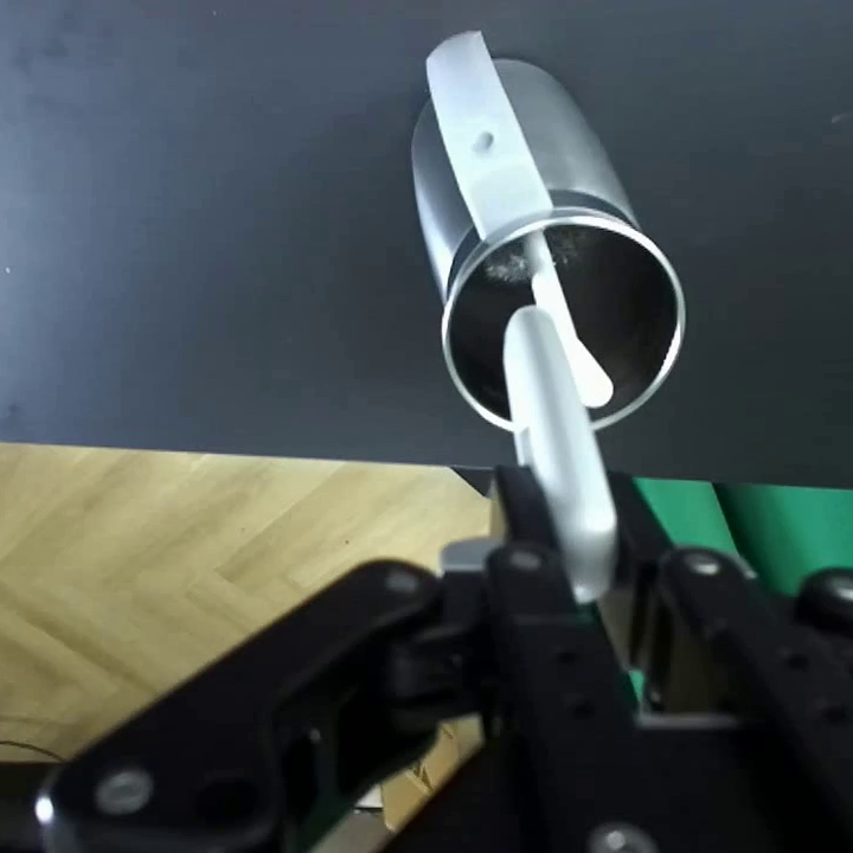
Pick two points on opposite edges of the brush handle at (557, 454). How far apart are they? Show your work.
True span ≈ 1.4 cm
Opposite edges: (524, 465), (597, 443)
Span in pixels = √((597 - 524)² + (465 - 443)²) = 76 px
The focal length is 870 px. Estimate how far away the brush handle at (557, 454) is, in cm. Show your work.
Depth = focal length · true span / span in pixels = 870 · 1.4 / 76 = 16.0 cm
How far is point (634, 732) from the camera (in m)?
0.086
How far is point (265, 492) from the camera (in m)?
1.555
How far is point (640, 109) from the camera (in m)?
0.485
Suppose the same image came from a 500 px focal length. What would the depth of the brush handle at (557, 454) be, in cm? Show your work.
Depth = focal length · true span / span in pixels = 500 · 1.4 / 76 = 9.2 cm
